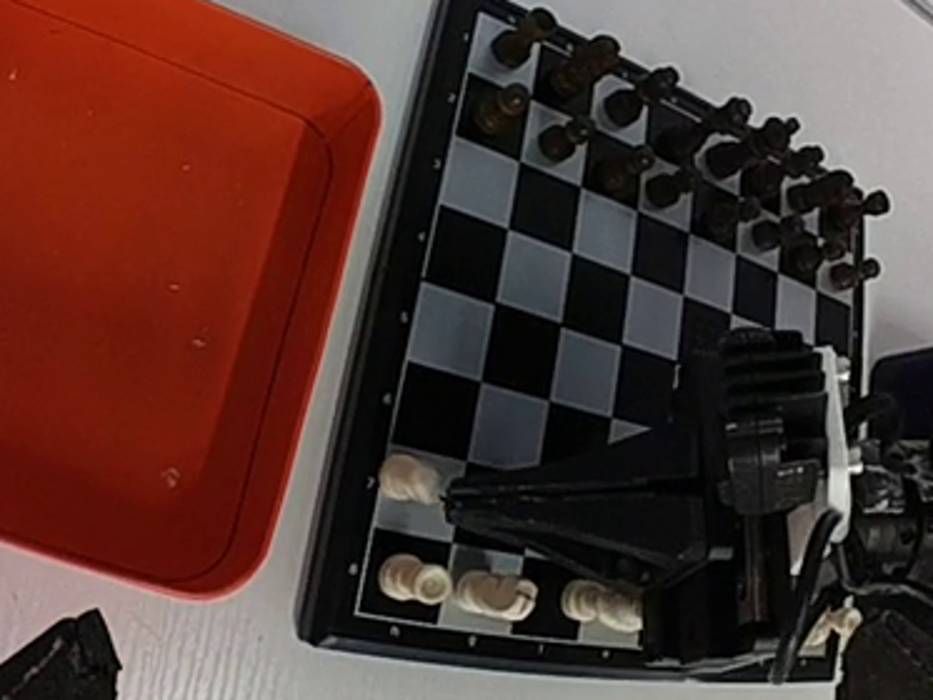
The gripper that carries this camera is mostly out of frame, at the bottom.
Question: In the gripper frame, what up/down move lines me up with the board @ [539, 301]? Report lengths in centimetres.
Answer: Down 8.3 centimetres

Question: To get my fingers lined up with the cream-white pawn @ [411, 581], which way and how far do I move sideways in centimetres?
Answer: Left 2.3 centimetres

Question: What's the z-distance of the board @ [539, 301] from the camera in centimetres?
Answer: Around 34.9 centimetres

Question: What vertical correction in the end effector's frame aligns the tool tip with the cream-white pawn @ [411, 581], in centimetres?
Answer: Down 13.1 centimetres

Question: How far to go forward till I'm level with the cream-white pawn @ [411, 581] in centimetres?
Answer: Around 13.5 centimetres

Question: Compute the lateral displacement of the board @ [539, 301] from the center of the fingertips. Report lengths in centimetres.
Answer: Right 2.5 centimetres

